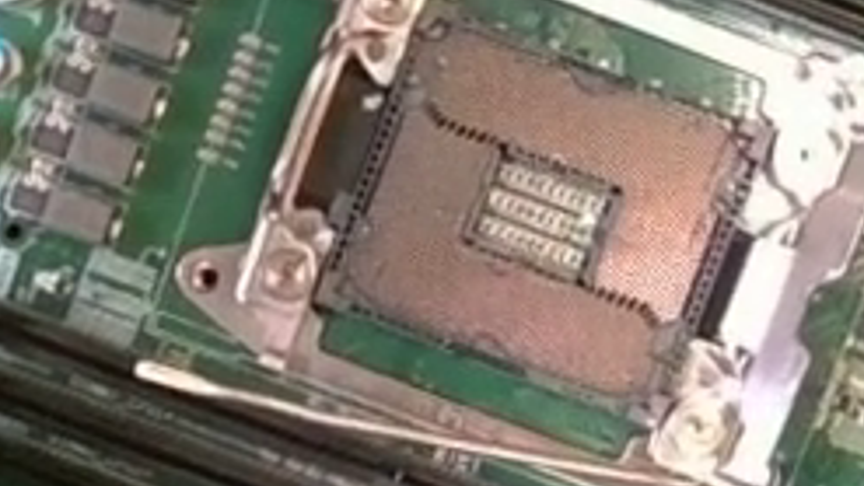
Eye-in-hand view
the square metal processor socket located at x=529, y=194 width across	5.9cm.
